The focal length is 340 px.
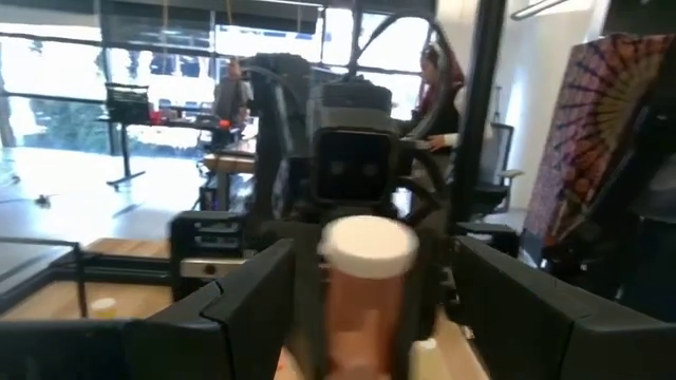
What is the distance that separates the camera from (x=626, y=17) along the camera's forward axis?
126.65 inches

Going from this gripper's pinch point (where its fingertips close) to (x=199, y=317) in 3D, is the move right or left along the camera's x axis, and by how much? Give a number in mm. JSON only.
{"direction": "left", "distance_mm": 35}

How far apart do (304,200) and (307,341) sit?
104 millimetres

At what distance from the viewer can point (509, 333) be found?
7.4 centimetres

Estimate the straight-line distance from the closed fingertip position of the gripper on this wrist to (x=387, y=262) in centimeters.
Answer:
1.2

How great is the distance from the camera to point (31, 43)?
365.9 cm

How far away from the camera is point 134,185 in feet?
12.79

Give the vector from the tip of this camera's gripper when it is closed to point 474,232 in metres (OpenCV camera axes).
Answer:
(0.062, 0.002, 0.076)

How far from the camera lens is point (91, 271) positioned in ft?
2.05

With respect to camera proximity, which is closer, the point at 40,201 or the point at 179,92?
the point at 40,201

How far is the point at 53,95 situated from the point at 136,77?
3.049 ft

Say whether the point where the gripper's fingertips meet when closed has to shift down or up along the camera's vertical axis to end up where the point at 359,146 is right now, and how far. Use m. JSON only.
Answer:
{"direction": "up", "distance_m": 0.044}

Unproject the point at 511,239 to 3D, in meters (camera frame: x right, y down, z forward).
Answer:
(0.095, 0.025, 0.189)

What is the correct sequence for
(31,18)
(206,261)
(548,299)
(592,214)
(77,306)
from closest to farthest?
(548,299) → (206,261) → (77,306) → (592,214) → (31,18)

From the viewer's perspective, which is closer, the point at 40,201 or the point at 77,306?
the point at 77,306

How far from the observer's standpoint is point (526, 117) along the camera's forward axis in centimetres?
368.9

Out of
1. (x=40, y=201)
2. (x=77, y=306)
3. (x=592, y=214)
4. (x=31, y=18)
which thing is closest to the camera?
(x=77, y=306)

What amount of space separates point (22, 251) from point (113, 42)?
2.51 m

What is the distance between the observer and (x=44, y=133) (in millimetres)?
3856

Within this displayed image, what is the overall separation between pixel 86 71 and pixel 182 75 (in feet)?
3.36

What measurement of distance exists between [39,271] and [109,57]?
4.12 meters

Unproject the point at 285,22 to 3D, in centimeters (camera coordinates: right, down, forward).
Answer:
(-65.3, -199.8, 398.3)

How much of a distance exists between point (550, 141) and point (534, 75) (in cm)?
94.0

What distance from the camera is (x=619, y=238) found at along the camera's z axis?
673 millimetres

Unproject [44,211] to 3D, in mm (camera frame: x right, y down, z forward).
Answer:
(-2611, 162, 2976)

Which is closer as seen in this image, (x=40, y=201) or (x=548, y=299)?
(x=548, y=299)

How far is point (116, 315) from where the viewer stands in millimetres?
534
